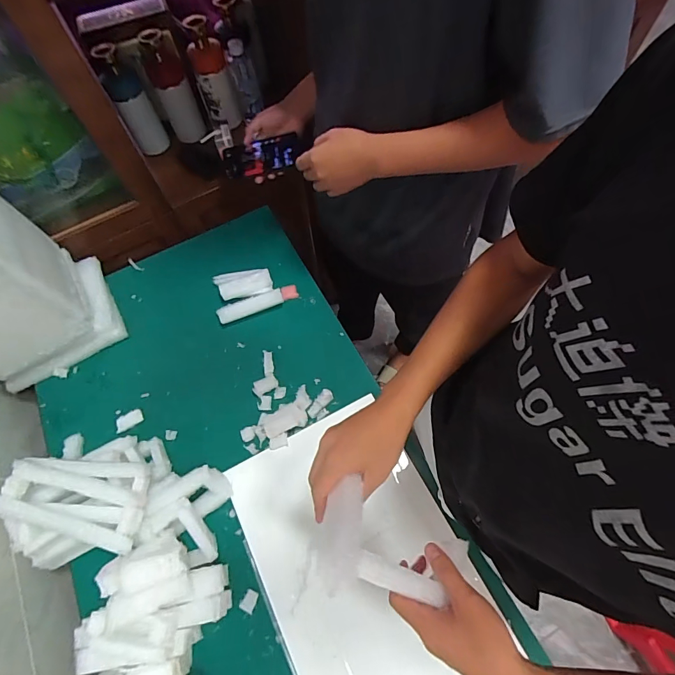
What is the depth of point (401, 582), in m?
0.39
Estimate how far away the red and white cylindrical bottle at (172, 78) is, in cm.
84.5
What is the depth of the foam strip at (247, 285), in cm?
82.3
